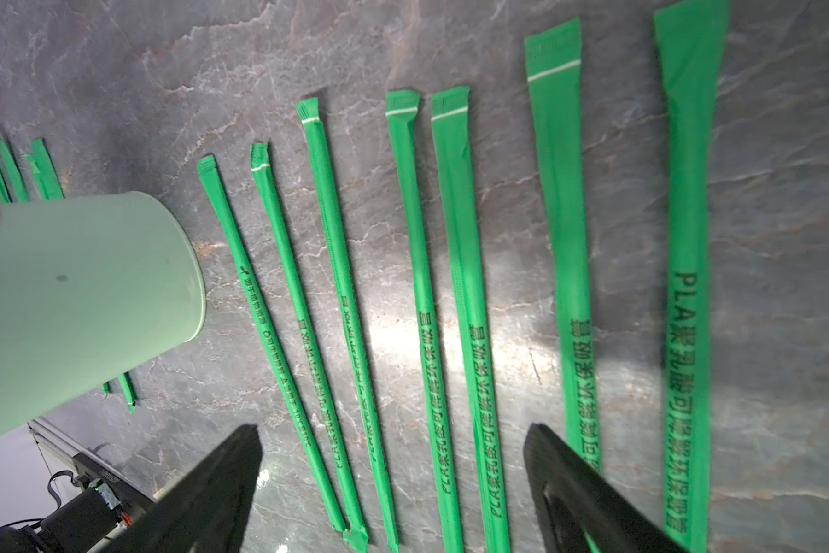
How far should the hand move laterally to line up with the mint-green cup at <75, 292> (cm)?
About 15.3 centimetres to the left, I think.

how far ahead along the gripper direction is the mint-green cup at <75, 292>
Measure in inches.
Around 2.6 inches to go.

